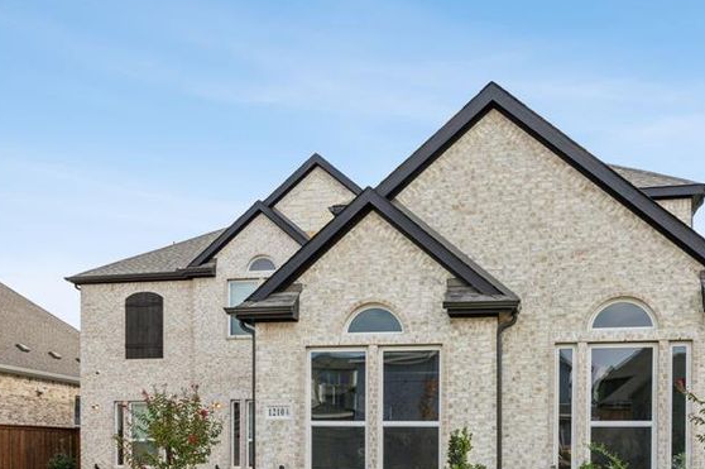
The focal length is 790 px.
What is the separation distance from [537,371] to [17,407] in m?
19.8

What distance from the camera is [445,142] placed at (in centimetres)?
1366

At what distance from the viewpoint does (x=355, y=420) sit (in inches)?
493

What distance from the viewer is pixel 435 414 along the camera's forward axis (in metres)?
12.2

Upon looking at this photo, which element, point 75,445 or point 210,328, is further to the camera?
point 75,445

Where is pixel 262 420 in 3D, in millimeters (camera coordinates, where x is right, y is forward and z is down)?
(-1462, 12789, 3012)

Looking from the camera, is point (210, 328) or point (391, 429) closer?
point (391, 429)

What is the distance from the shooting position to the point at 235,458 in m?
21.0

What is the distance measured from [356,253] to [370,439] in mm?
2973

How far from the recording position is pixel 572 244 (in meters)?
12.7

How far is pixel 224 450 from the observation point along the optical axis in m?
20.9

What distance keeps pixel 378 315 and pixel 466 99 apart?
159 inches

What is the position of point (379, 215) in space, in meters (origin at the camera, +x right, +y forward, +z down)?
(0.44, 12.85, -0.30)

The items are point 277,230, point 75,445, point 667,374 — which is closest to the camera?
point 667,374

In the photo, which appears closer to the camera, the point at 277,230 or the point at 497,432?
the point at 497,432

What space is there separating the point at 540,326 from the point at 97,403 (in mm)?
14426

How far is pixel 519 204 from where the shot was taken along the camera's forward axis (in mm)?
13208

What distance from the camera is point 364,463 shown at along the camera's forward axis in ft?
40.6

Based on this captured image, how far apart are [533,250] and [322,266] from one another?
11.4ft

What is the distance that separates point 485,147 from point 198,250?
1244 cm

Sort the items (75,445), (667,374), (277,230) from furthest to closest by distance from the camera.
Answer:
(75,445)
(277,230)
(667,374)

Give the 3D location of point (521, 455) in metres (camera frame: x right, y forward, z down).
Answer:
(2.66, 12.20, 3.48)

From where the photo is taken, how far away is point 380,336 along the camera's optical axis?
1251 centimetres
